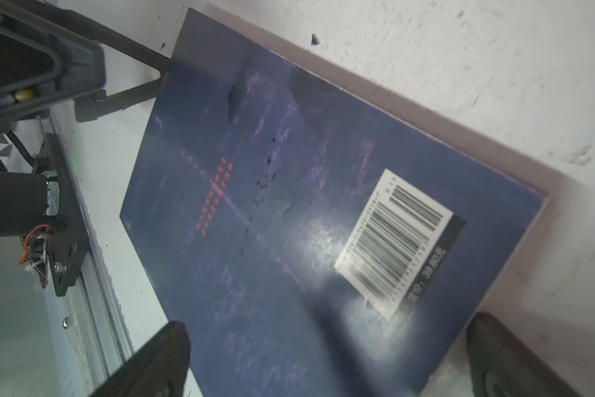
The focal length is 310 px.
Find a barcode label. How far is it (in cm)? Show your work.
Location: (403, 221)
Opposite edges: (360, 291), (420, 190)
Size in pixels = sqrt((420 - 360)^2 + (291 - 190)^2) = 117 px
True size ≈ 3.8 cm
Distance from the camera = focal length * true size / size in pixels = 310 * 3.8 / 117 = 10.1 cm
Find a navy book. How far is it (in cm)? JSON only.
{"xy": [325, 239], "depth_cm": 11.8}
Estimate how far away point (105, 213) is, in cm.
27.1
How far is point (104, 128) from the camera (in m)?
0.29
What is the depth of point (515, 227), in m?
0.08
